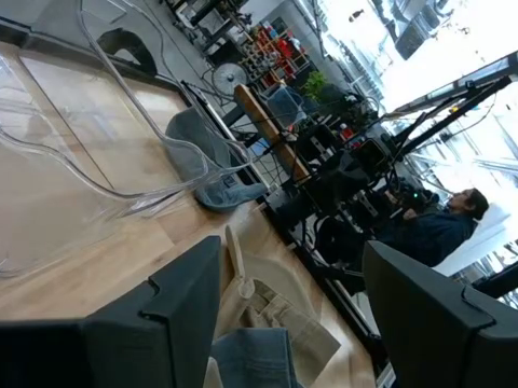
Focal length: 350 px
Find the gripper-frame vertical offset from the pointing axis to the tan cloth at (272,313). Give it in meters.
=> down by 0.242 meters
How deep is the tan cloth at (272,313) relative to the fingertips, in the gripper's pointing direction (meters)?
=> 0.279 meters
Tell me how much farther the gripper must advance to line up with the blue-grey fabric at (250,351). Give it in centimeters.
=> 15.4 centimeters
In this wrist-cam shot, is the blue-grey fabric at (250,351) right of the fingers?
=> no
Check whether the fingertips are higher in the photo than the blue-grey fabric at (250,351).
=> yes
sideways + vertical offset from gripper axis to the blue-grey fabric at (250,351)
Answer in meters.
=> left by 0.031 meters, down by 0.186 meters
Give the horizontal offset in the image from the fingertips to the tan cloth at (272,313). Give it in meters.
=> left by 0.013 meters
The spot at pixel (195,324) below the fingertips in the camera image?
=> yes
